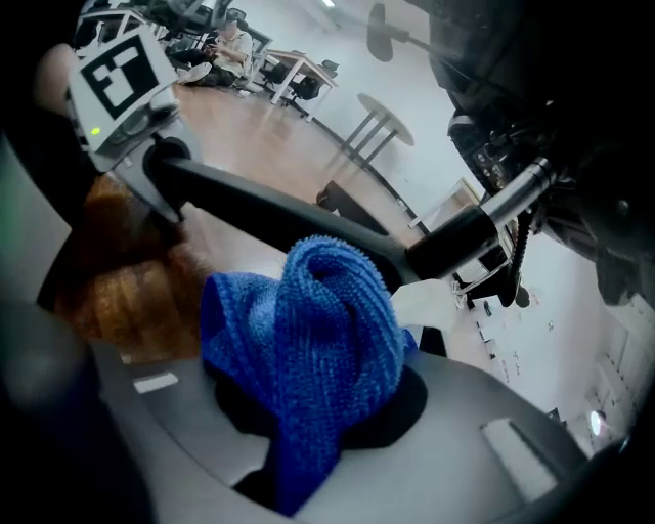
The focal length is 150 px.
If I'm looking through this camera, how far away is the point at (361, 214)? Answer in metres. The point at (361, 214) sits 0.252 metres from the camera.
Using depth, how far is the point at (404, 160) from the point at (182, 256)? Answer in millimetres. A straight line from the point at (404, 160) to the point at (182, 256) would be 2705 millimetres long.
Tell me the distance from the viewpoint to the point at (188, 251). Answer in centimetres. The camera is separated from the point at (188, 251) by 17.7 centimetres.
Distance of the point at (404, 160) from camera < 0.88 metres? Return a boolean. false
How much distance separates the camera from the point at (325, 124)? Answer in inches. Seen from the camera, the point at (325, 124) lies at a depth of 86.6 inches.
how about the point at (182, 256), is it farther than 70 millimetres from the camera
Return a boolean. true
